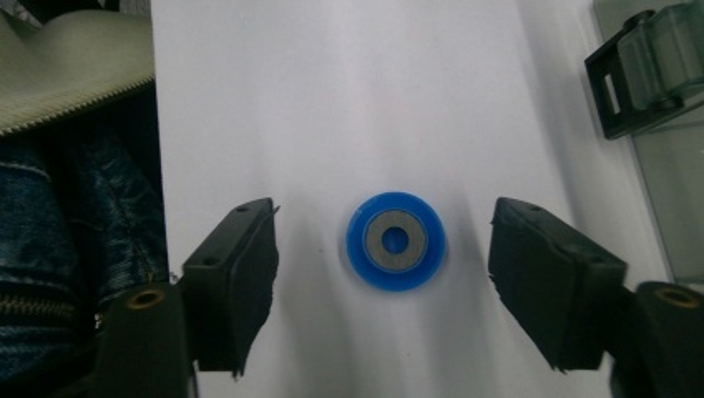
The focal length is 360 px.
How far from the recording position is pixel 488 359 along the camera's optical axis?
106 mm

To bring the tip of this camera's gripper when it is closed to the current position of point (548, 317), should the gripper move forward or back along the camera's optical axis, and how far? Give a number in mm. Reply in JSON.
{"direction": "back", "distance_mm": 44}

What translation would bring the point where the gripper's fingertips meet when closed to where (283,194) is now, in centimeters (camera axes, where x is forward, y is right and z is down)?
(0.4, -3.1, -0.8)

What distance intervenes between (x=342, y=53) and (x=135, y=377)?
0.357 ft

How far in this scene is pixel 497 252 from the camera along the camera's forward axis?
0.289ft

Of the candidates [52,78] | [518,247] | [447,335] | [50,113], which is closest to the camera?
[518,247]

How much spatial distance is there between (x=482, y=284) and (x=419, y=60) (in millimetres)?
76

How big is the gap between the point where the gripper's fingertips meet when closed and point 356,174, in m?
0.017

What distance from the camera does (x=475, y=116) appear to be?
0.386 feet

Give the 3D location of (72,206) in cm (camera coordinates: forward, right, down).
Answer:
(16.7, -13.0, 0.4)

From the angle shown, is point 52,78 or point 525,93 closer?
point 525,93

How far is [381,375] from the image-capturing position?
107mm

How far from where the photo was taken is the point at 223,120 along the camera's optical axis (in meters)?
0.122

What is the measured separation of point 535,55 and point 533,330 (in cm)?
9.1

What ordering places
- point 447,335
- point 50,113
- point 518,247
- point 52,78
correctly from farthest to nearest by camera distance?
point 52,78, point 50,113, point 447,335, point 518,247

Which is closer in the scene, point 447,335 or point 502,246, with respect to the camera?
point 502,246

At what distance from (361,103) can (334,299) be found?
0.064 m

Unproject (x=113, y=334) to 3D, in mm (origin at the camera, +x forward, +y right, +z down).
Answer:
(55, -36, 21)

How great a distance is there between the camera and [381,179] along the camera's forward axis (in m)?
0.116

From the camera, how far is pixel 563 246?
0.215 ft

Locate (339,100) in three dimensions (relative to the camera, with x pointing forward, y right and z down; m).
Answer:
(0.121, -0.004, -0.033)

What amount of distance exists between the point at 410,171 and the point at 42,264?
13.1 cm

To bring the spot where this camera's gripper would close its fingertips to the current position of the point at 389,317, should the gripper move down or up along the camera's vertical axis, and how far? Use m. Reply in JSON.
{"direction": "down", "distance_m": 0.029}

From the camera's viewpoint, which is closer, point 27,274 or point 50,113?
point 27,274

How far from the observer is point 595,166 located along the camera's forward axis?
113 millimetres

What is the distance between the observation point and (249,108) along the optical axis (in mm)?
122

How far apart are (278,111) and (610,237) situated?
0.369 feet
